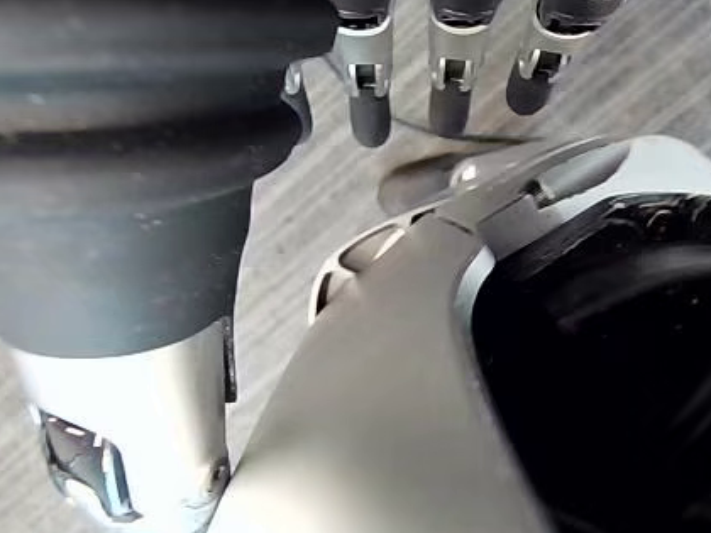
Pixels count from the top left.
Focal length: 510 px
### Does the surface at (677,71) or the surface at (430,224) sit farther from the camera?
The surface at (677,71).

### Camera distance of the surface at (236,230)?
0.074 meters.

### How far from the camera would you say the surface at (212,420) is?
0.114 meters.

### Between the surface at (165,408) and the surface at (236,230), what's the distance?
0.049 meters.

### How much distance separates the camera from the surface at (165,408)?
0.105 meters.

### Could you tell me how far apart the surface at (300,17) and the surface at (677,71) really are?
0.628 meters.

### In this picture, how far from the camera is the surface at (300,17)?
0.053 meters.

